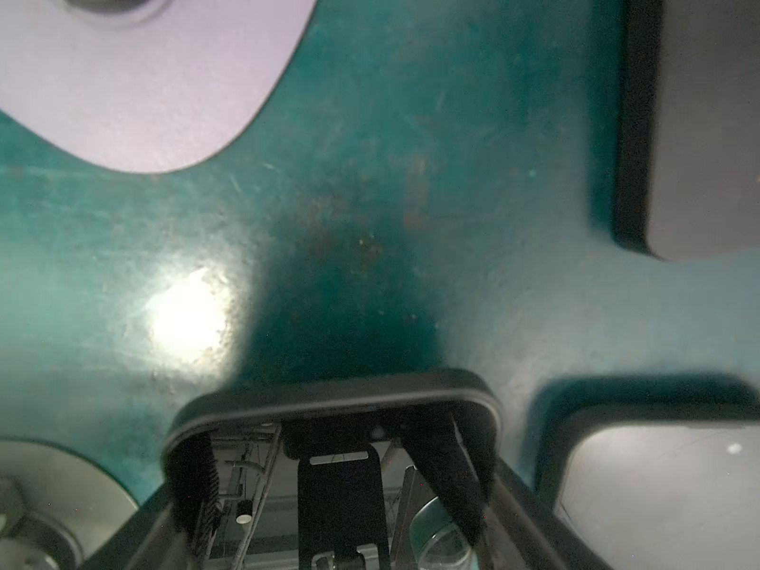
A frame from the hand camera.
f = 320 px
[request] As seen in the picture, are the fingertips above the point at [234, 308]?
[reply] no
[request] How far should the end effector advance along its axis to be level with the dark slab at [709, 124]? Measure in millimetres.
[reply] 7
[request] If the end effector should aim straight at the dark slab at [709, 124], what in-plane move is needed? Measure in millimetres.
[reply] right by 75 and up by 84
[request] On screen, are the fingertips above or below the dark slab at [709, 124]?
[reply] below
